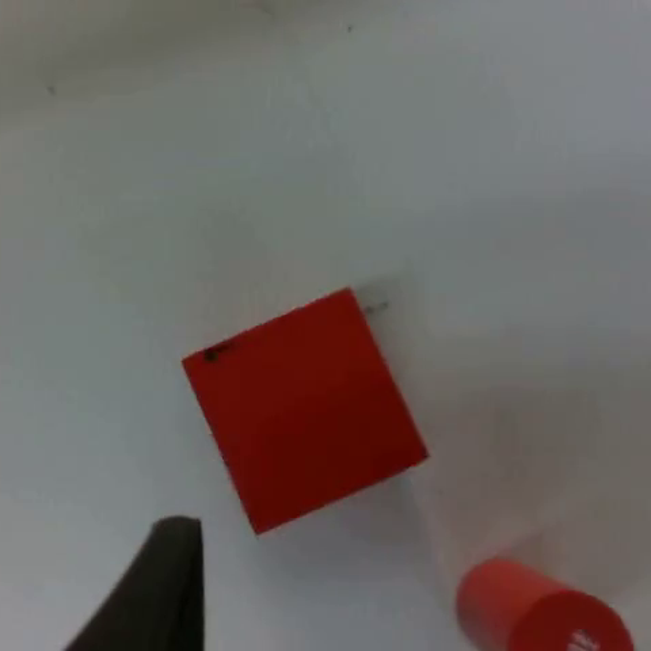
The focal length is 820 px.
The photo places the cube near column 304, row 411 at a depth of 21.2 cm.
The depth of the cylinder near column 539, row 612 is 19.6 cm.
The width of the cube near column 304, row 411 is 5.0 cm.
